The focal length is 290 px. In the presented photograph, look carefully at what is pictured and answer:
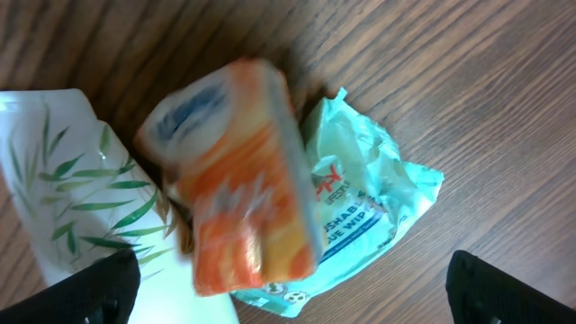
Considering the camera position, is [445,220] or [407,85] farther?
[445,220]

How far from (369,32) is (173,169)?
0.092m

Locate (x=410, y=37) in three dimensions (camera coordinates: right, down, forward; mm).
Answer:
(51, -52, 121)

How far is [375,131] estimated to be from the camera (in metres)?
0.118

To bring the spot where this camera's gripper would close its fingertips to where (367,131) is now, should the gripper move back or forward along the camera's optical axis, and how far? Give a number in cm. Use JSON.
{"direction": "forward", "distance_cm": 2.1}

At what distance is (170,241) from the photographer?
0.105m

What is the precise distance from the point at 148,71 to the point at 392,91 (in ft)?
0.338

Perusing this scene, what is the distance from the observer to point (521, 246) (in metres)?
0.208

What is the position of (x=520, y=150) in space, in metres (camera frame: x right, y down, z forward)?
(0.130, -0.007, 0.163)

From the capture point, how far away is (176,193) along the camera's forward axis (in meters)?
0.099

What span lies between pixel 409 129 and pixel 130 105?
0.125 meters

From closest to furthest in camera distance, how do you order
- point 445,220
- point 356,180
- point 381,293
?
point 356,180
point 445,220
point 381,293

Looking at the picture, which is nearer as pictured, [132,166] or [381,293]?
[132,166]

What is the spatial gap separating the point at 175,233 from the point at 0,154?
60 millimetres

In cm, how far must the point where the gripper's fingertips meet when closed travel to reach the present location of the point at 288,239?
1.2

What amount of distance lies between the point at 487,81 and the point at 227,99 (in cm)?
12.4

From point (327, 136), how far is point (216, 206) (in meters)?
0.048

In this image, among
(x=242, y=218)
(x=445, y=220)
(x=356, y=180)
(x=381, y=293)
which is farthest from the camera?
(x=381, y=293)

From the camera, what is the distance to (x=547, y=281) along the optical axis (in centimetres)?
23.8

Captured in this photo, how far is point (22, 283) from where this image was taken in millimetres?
150

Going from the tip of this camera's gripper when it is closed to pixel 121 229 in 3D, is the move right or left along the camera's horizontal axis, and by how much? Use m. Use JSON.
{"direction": "left", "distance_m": 0.055}

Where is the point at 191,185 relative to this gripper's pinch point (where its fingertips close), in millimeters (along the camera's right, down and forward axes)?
(-31, -26, 0)

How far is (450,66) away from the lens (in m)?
0.130

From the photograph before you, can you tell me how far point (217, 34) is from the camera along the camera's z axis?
0.109m

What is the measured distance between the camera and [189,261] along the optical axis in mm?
112

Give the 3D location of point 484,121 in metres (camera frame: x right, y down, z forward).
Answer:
(0.100, -0.021, 0.149)

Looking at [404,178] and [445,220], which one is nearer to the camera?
[404,178]
